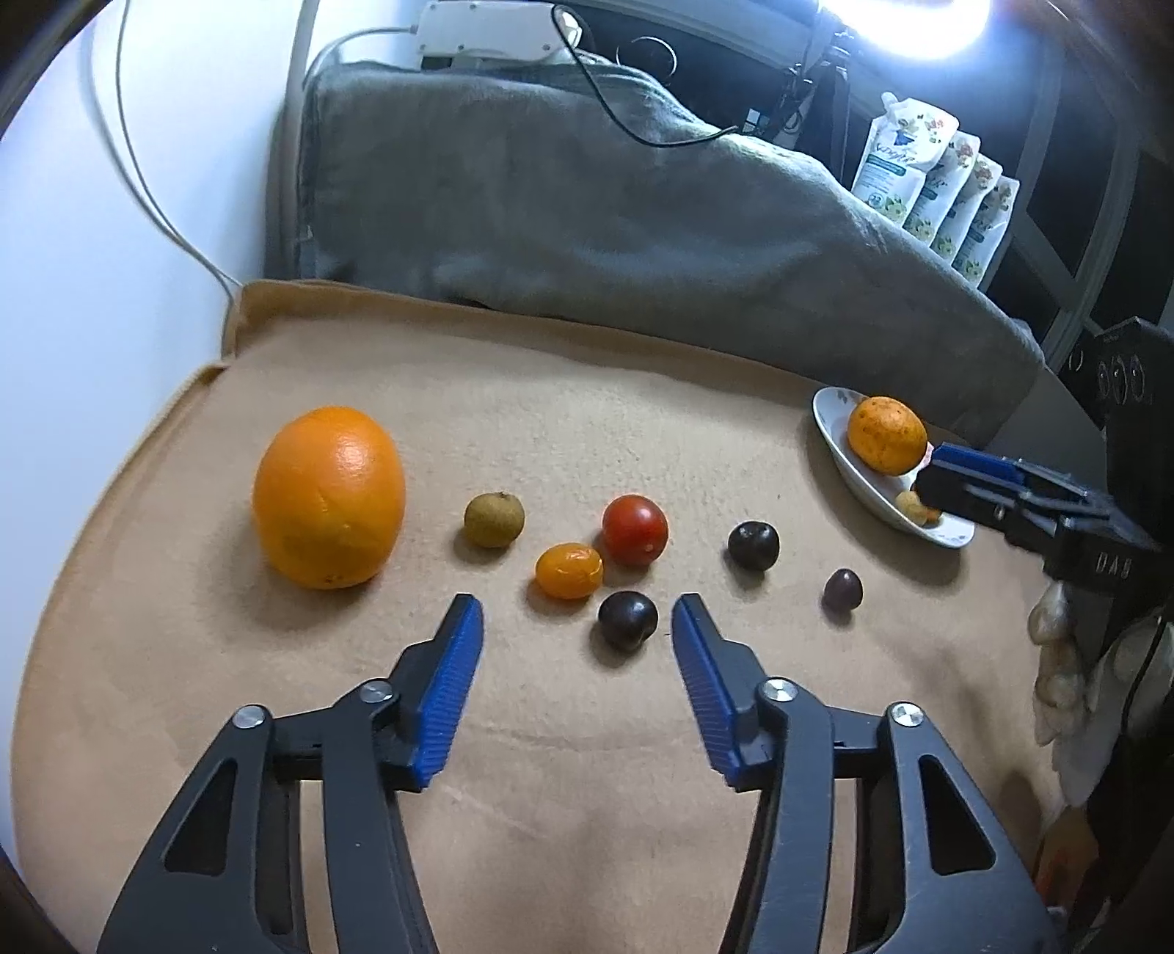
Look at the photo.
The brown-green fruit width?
2.6 cm.

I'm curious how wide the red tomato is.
2.9 cm.

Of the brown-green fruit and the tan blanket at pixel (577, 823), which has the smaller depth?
The tan blanket.

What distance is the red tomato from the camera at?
19.5 cm.

